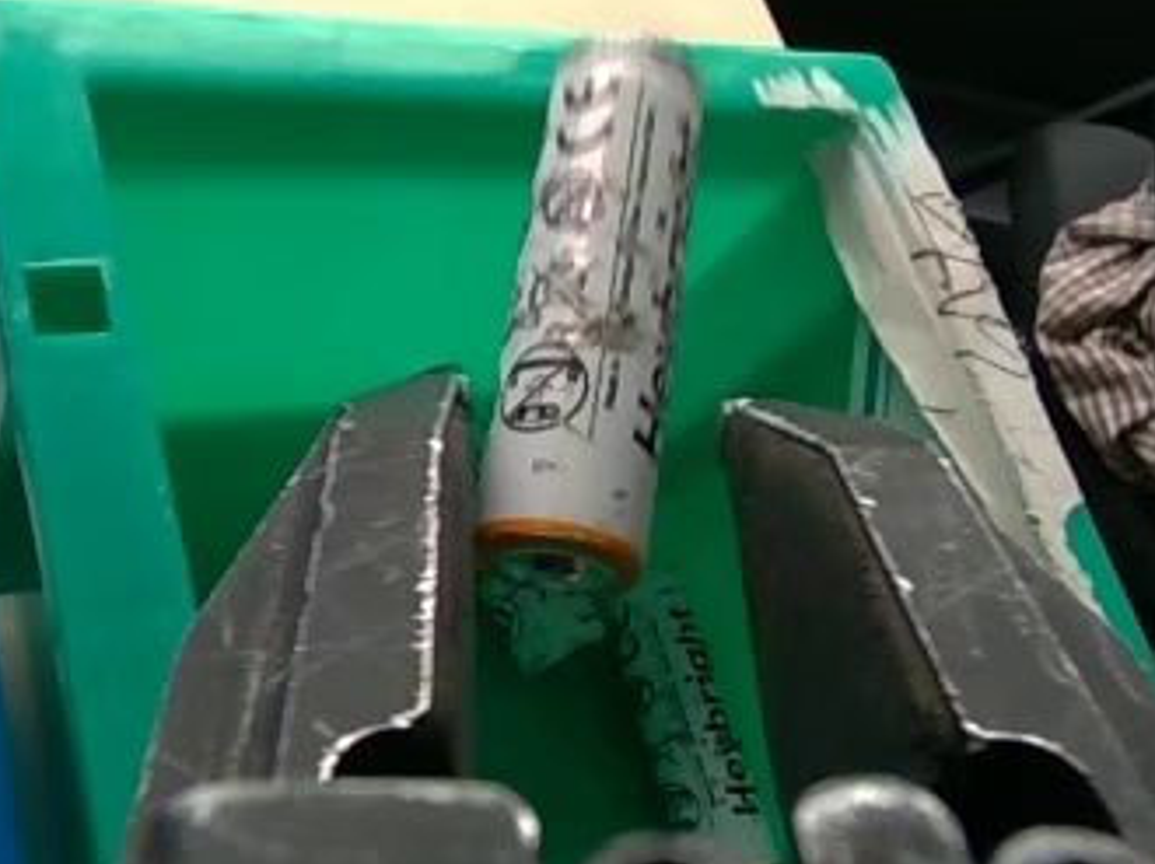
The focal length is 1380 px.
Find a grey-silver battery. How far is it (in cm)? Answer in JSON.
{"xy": [568, 480], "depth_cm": 9.7}
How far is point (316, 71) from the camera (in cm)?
14.9
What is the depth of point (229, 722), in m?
0.06
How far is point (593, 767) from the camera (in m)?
0.21
